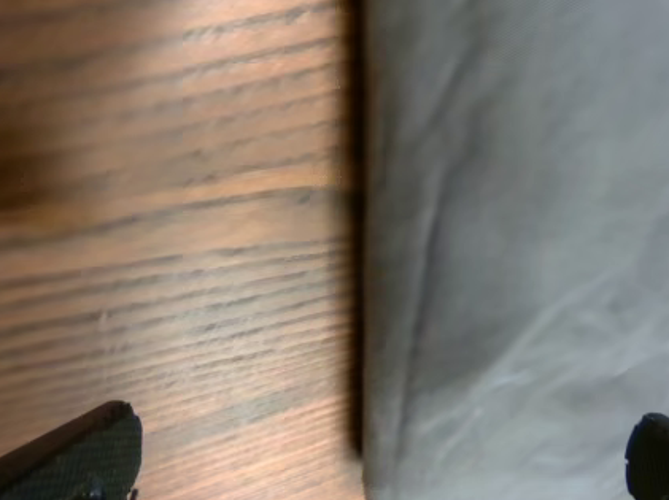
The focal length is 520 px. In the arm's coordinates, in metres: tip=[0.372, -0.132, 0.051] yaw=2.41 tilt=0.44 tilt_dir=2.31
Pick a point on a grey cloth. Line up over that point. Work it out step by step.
Grey cloth: at (631, 162)
Where the gripper would land: (288, 269)
Error right in the picture ≈ 0.121 m
Error up in the picture ≈ 0.018 m
Picture right, in the arm's axes = (cos(yaw), sin(yaw)) = (cos(2.41), sin(2.41)) = (-0.744, 0.668)
Picture up, in the arm's axes = (-sin(yaw), cos(yaw)) = (-0.668, -0.744)
Move = error right × picture right + error up × picture up = 0.121 × (-0.744, 0.668) + 0.018 × (-0.668, -0.744) = (-0.102, 0.067) m
New position = tip + move = (0.372, -0.132) + (-0.102, 0.067) = (0.270, -0.065) m
Distance to move = √((-0.102)² + 0.067²) = 0.122 m
Already lined up (within 0.02 m)? 0.122 ≥ 0.02, so no
